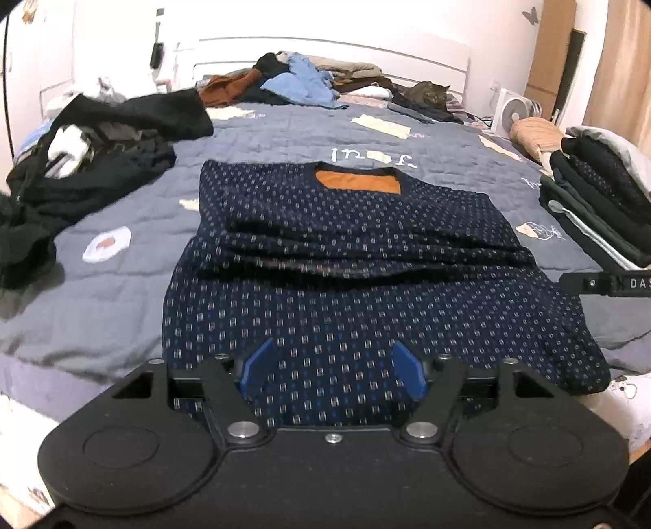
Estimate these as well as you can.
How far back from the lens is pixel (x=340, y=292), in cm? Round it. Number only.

27

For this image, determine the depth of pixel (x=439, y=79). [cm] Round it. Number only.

165

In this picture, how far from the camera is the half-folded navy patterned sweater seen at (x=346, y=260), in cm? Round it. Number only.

32

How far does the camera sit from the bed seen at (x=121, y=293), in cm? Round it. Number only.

25

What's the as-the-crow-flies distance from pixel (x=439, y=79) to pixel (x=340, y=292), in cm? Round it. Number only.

199

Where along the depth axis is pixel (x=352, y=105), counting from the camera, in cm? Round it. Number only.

120

